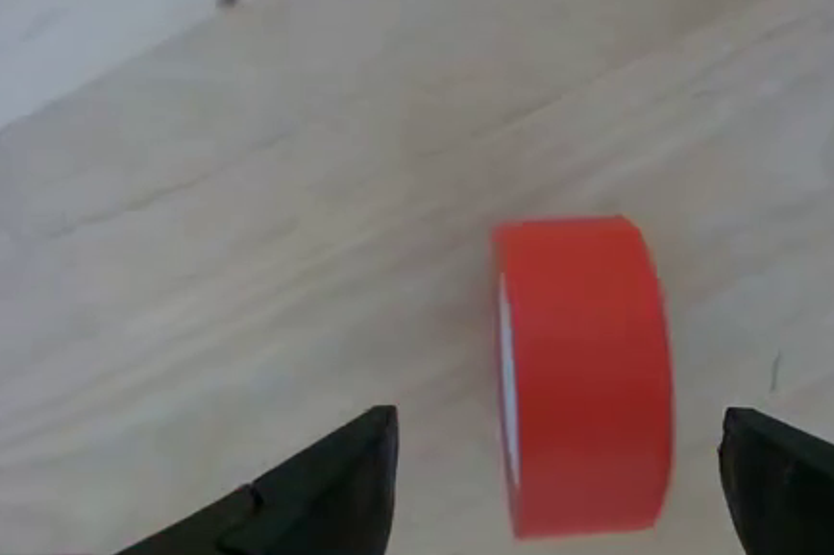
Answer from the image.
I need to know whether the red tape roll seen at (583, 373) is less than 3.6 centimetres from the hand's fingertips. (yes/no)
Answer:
yes
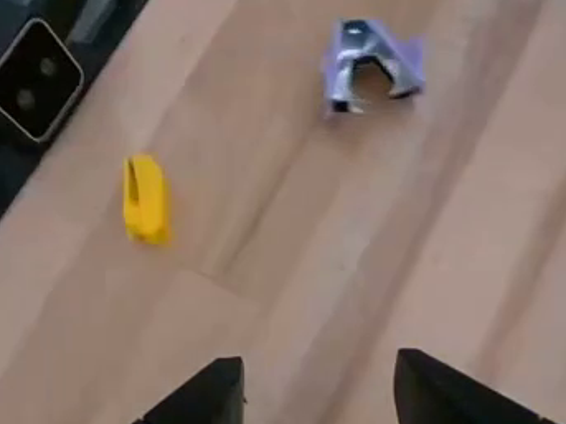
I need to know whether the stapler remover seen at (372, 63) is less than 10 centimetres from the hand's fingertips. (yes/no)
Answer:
no
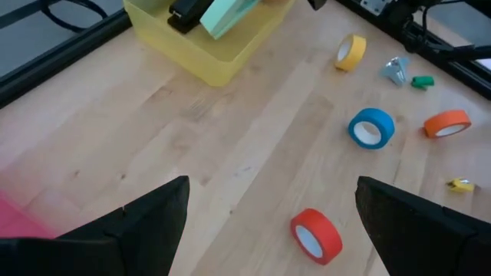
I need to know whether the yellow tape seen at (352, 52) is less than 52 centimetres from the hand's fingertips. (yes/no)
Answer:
yes
